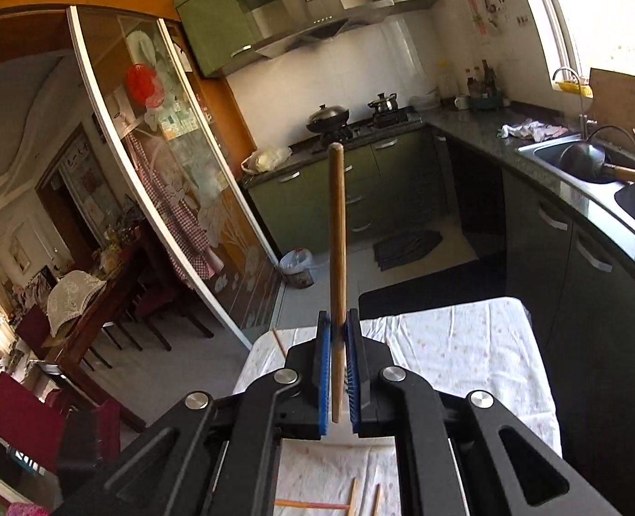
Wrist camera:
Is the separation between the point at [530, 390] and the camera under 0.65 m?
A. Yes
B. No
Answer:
A
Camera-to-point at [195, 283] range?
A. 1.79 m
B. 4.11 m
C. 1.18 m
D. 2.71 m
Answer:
C
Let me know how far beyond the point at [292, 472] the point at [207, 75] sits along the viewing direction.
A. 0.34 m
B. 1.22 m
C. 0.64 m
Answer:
B
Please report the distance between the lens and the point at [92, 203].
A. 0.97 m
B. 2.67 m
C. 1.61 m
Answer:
B
